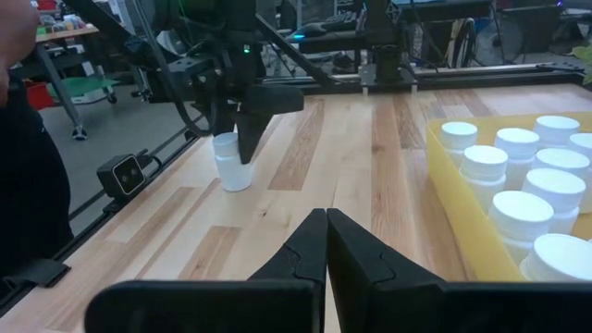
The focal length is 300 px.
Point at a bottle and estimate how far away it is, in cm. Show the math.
Pixel: (235, 172)
Edges: (224, 134), (240, 190)
Size in the image = √((240 − 224)² + (190 − 134)²) = 58 px
Real size ≈ 7.7 cm
Depth = focal length × real size ÷ size in the image = 300 × 7.7 ÷ 58 = 39.8 cm
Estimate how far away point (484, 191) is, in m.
0.271
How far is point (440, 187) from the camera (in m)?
0.331
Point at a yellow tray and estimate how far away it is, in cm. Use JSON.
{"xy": [482, 246], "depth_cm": 22.2}
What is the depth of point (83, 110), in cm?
375.4
